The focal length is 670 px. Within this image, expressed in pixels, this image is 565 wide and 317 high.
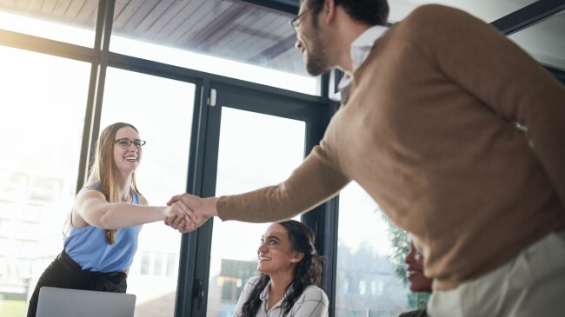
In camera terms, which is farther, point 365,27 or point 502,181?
point 365,27

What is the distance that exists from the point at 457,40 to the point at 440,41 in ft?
0.11

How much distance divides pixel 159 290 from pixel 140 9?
1.71m

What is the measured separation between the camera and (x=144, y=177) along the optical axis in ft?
12.9

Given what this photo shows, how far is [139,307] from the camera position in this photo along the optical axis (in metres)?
3.81

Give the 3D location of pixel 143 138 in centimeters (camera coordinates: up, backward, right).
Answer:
(12, -395, -82)

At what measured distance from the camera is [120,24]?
13.2ft

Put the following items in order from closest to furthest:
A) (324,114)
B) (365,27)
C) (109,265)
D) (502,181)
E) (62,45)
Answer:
(502,181) < (365,27) < (109,265) < (62,45) < (324,114)

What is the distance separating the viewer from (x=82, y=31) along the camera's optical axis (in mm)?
3908

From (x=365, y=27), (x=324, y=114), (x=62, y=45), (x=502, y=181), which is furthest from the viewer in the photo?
(x=324, y=114)

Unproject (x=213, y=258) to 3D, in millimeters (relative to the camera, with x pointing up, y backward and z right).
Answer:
(-606, -4043, -419)

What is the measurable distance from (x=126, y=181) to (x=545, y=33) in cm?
225

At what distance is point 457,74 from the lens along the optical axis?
122 centimetres

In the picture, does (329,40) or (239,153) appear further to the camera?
(239,153)

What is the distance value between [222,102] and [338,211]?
3.51ft

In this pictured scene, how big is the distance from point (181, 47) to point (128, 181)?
1.19 metres

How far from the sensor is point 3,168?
362 centimetres

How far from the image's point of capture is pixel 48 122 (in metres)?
3.75

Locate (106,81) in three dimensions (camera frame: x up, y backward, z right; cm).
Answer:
(45, -391, -103)

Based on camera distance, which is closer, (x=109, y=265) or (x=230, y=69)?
(x=109, y=265)

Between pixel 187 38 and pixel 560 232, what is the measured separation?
3.42 meters

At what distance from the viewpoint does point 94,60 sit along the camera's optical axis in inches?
153

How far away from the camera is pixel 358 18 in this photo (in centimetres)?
160
